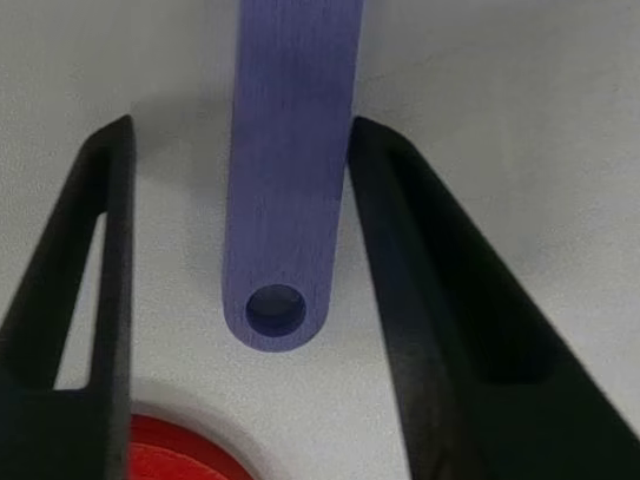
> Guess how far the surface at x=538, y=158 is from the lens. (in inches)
5 inches
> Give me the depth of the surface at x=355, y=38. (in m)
0.11 metres
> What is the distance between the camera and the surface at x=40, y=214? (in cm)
13 centimetres
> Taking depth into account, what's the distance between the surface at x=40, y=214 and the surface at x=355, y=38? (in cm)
6 centimetres
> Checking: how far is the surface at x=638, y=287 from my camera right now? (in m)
0.15 metres
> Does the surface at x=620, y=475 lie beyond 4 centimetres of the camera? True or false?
true
